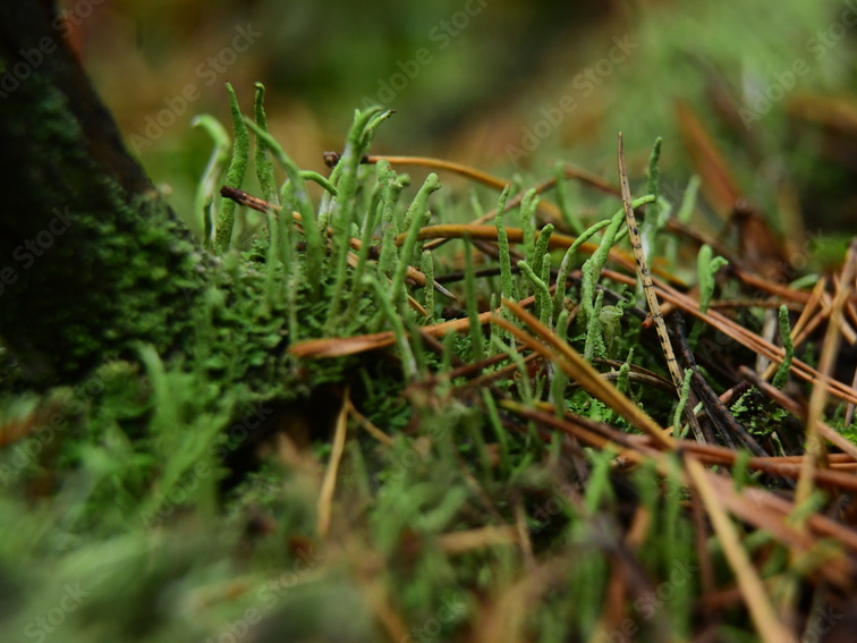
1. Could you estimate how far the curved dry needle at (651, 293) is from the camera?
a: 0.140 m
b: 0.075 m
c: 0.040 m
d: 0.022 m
a: 0.140 m
